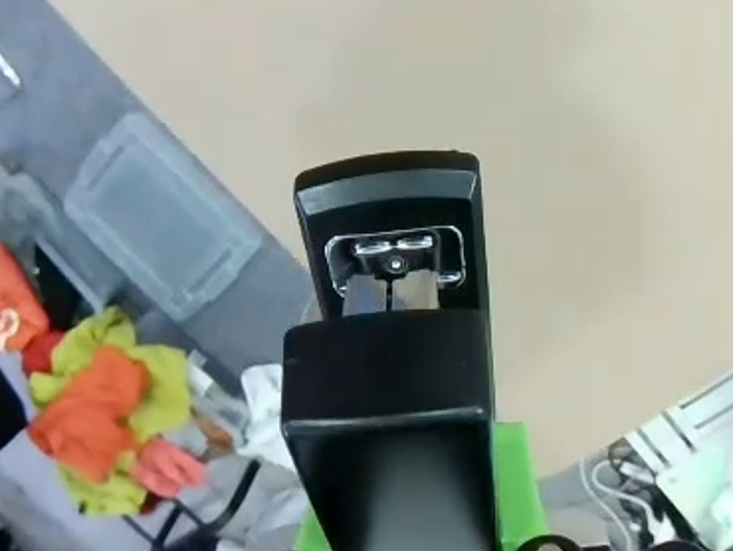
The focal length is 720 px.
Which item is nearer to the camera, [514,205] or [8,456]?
[514,205]

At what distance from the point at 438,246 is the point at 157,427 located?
1.556 metres

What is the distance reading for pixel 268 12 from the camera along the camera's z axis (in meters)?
0.392

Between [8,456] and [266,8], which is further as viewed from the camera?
[8,456]

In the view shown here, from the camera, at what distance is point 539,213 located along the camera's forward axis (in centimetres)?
41.7

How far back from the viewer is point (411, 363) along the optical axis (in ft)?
0.310

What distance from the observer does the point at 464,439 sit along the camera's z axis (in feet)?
0.304

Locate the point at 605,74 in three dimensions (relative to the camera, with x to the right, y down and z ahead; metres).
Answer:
(0.132, -0.111, 0.373)

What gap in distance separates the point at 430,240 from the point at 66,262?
1542mm

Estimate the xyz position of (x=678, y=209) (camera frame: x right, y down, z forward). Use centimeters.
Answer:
(18.5, -3.9, 39.8)

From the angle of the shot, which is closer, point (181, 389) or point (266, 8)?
point (266, 8)

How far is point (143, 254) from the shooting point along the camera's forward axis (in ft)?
5.251

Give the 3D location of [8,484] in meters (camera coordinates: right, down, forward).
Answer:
(-1.182, 0.692, 2.112)

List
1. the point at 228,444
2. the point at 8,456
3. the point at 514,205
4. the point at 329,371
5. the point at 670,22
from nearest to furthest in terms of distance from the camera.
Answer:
1. the point at 329,371
2. the point at 670,22
3. the point at 514,205
4. the point at 228,444
5. the point at 8,456

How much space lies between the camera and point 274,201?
444mm

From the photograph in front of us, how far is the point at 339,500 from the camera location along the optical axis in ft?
0.338

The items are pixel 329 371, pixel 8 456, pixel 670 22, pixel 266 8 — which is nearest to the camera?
pixel 329 371

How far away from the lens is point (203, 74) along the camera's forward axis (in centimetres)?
41.5

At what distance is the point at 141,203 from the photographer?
1541 mm

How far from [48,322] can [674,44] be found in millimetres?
1474

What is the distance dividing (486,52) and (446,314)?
31.6cm

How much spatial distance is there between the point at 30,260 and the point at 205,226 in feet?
1.334

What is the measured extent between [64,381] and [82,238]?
339 millimetres
